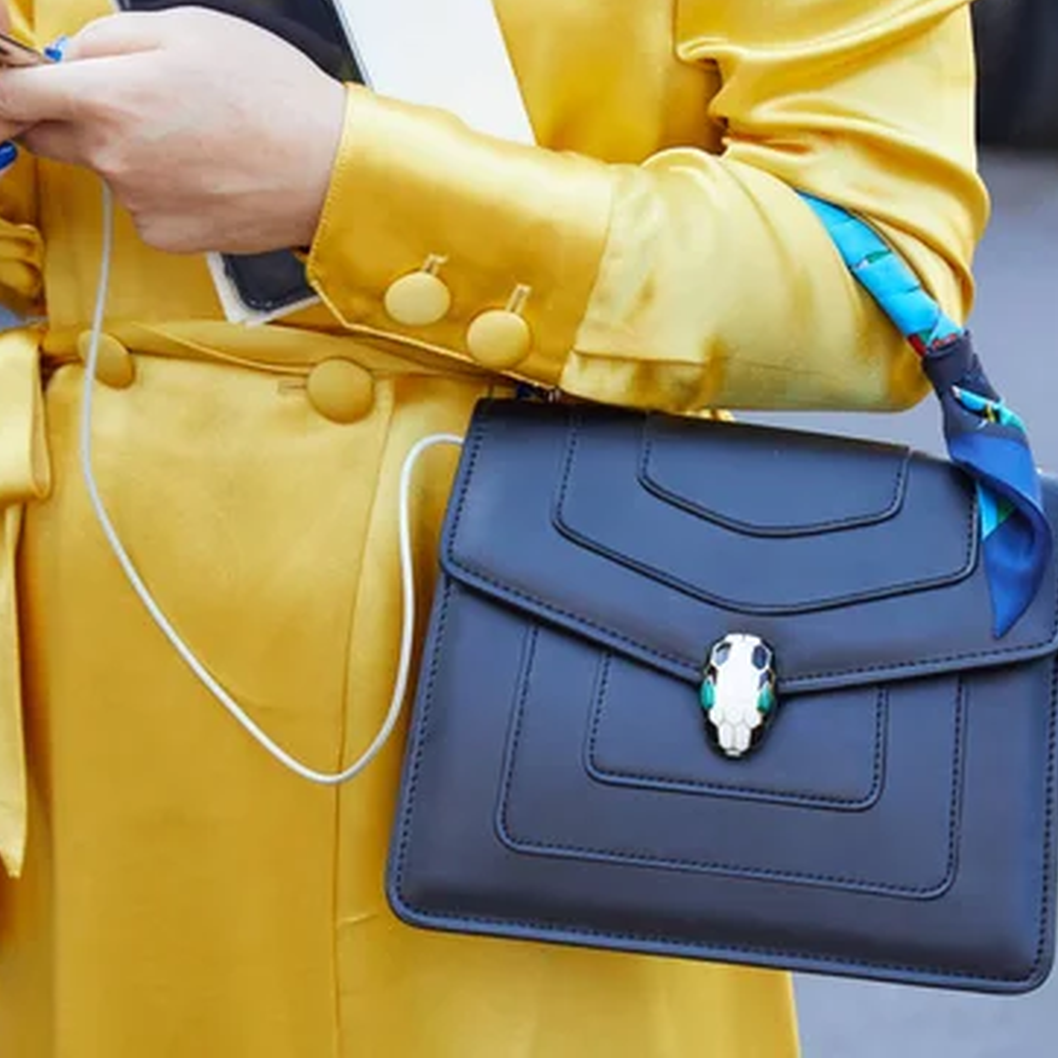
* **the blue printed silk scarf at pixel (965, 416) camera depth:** 149 cm
